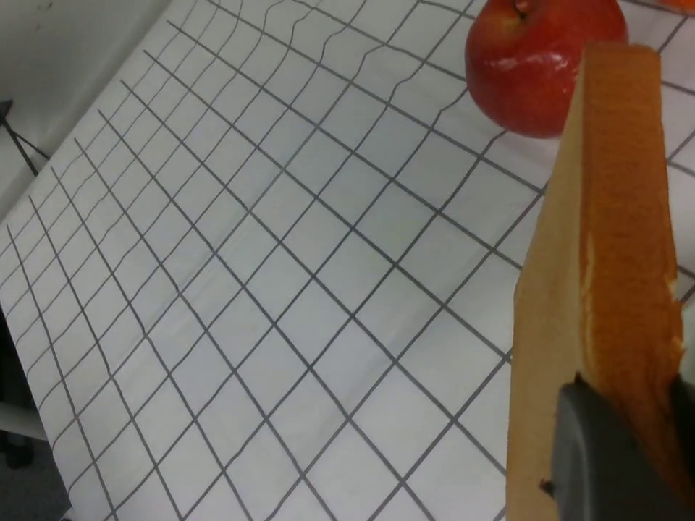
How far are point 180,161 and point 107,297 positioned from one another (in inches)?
5.09

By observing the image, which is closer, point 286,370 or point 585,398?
point 585,398

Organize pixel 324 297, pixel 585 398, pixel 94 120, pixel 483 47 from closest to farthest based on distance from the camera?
pixel 585 398 < pixel 483 47 < pixel 324 297 < pixel 94 120

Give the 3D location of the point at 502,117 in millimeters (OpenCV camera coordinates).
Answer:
(78, -72, 330)

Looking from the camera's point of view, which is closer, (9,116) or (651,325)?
(651,325)

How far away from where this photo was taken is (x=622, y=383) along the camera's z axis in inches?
3.99

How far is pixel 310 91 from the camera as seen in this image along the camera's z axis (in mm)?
505

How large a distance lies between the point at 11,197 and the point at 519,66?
70.0 cm

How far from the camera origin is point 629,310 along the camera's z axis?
10.9cm

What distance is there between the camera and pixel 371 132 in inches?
17.48

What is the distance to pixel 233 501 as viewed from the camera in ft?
1.21

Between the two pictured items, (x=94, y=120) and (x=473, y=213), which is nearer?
(x=473, y=213)

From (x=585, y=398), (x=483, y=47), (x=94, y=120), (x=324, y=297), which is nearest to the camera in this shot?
(x=585, y=398)

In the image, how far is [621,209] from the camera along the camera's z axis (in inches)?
4.80

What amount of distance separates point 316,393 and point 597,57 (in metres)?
0.27

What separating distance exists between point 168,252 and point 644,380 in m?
0.46

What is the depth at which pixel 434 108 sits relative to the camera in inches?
16.45

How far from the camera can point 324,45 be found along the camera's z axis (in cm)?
52.1

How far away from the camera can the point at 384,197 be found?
41.0 centimetres

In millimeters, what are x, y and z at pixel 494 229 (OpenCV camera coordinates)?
(78, -16, 349)

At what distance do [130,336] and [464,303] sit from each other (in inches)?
10.72

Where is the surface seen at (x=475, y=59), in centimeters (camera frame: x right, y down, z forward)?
(6.4, -10.0, 32.8)

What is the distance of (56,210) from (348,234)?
0.38m
